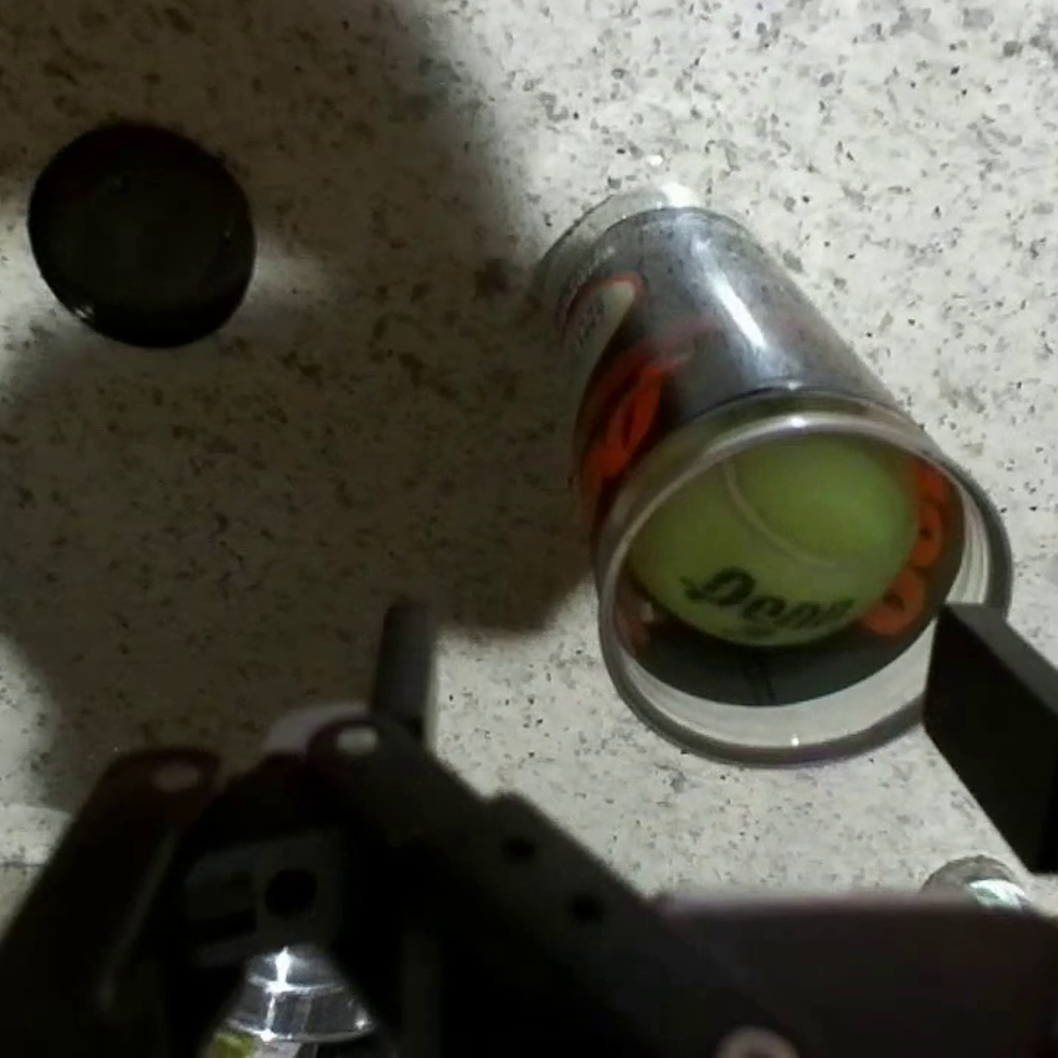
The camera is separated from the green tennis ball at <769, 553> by 21.9 centimeters.
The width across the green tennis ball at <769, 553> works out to 5.5 centimeters.
